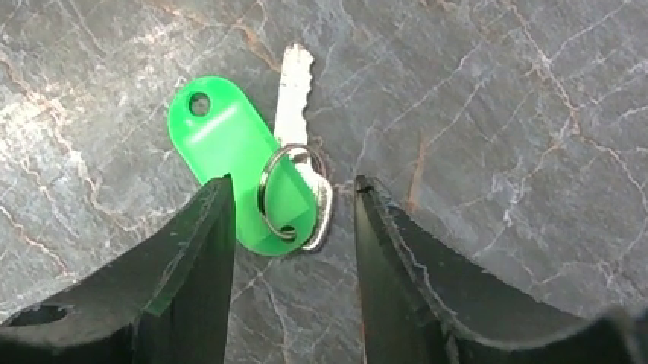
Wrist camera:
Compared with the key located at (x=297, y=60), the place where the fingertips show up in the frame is lower.
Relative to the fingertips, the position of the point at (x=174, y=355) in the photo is lower.
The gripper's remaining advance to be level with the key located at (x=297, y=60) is 0.039 m.
